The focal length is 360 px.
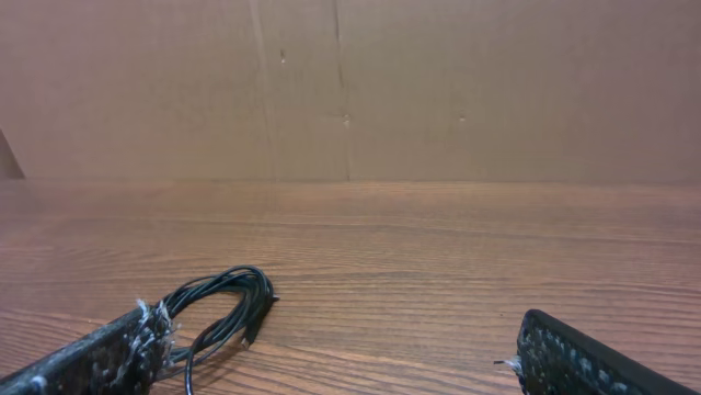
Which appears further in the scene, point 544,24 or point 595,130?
point 595,130

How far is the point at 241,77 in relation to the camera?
62.4 centimetres

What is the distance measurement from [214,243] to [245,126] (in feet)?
0.827

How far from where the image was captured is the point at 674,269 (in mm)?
365

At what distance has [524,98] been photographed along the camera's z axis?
1.752 ft

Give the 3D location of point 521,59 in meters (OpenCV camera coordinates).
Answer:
(0.254, -0.197, 0.514)

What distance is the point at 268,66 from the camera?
60.6 cm

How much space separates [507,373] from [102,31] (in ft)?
2.683

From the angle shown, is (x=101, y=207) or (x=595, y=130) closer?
(x=595, y=130)

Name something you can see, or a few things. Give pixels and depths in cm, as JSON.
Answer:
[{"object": "cardboard wall", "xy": [351, 89], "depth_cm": 58.9}]

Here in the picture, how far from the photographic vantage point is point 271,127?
0.651 m

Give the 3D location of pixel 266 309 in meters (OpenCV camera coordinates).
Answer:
(-0.084, 0.118, 0.368)

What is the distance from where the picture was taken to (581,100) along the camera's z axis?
0.517m

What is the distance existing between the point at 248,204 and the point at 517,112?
458 mm

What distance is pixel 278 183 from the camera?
67.9 cm

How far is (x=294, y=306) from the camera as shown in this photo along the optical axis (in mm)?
370

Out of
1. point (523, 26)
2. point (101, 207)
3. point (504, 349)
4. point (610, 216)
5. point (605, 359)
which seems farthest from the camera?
point (101, 207)

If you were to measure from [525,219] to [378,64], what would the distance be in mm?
319
